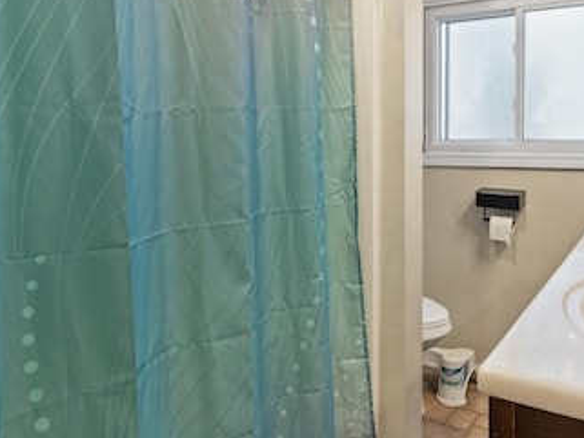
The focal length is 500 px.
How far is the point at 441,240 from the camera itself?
2.50m

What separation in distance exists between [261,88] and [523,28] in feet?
5.84

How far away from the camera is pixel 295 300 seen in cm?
115

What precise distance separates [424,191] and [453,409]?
105 cm

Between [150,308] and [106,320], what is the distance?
0.41ft

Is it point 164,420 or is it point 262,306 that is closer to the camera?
point 164,420

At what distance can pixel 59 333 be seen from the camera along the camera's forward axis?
0.73 meters

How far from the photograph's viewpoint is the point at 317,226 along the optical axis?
116cm

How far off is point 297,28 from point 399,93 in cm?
43

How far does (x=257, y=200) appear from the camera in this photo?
1.05 m

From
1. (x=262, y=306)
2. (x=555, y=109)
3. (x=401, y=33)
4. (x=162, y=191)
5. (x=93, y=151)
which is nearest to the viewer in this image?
(x=93, y=151)

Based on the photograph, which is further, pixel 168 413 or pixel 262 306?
pixel 262 306

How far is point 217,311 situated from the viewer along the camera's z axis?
948 mm

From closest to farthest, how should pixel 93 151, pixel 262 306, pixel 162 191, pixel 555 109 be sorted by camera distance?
1. pixel 93 151
2. pixel 162 191
3. pixel 262 306
4. pixel 555 109

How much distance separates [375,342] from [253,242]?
0.66 metres

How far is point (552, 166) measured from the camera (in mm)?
2160

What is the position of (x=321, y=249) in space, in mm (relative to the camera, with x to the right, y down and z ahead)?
(73, 70, 1175)

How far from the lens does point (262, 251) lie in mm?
1074

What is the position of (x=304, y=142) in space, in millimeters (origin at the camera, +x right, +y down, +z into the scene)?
(33, -175, 1121)

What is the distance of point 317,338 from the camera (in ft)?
3.85

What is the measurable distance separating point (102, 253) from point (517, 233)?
2.04 m

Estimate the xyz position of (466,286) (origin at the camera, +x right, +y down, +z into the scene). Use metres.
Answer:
(0.88, 0.33, 2.45)

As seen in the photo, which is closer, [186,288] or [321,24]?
[186,288]
